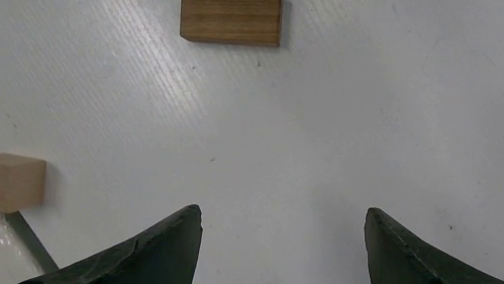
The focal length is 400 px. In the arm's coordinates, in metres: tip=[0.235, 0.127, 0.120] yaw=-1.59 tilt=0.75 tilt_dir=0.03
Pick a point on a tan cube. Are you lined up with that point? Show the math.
Tan cube: pixel (3, 183)
Spot straight below the gripper: (297, 173)
Offset right in the image: about -0.178 m
Offset up in the image: about -0.003 m
Image right, in the arm's axes = (cos(yaw), sin(yaw)) = (cos(-1.59), sin(-1.59)) = (-0.019, -1.000)
Image up, in the arm's axes = (-sin(yaw), cos(yaw)) = (1.000, -0.019)
Move = offset right * image right + offset up * image up = -0.178 * (-0.019, -1.000) + (-0.003) * (1.000, -0.019) = (0.000, 0.178) m
Target = tip + move = (0.235, 0.127) + (0.000, 0.178) = (0.235, 0.305) m
Distance to move = sqrt(0.000^2 + 0.178^2) = 0.178 m
Lined up (within 0.02 m)? 0.178 >= 0.02, so no
